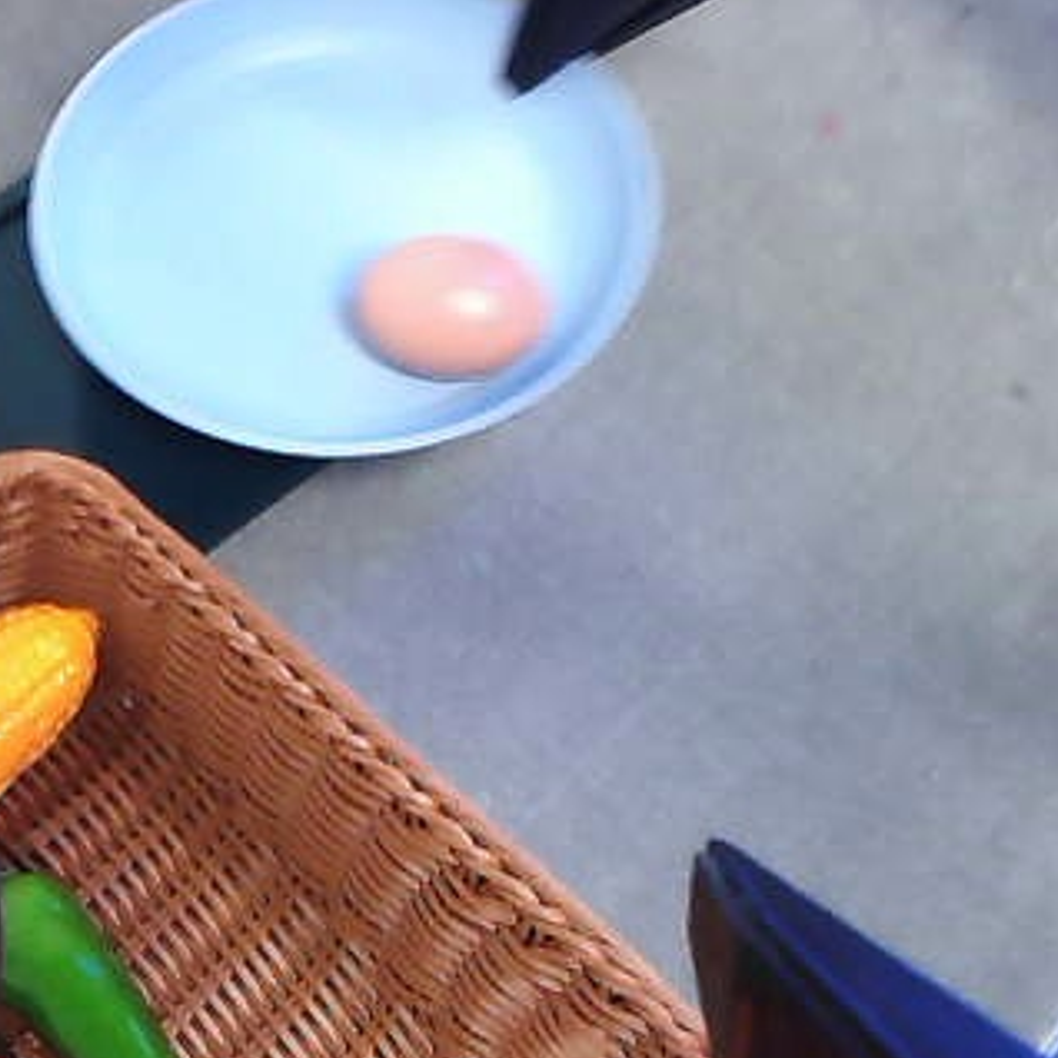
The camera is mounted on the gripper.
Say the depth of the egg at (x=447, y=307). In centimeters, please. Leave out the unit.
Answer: 52.8
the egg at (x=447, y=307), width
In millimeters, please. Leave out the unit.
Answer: 67
